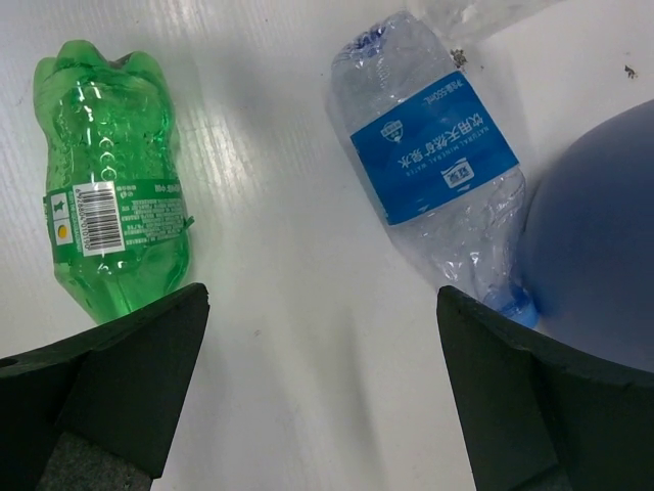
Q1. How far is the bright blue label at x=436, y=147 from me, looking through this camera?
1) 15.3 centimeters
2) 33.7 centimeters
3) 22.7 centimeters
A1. 3

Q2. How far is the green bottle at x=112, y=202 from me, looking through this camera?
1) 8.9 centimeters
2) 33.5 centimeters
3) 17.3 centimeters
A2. 3

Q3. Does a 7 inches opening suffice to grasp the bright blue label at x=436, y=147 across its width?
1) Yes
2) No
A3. 1

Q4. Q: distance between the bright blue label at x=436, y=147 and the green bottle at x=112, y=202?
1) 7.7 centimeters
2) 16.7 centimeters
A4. 2

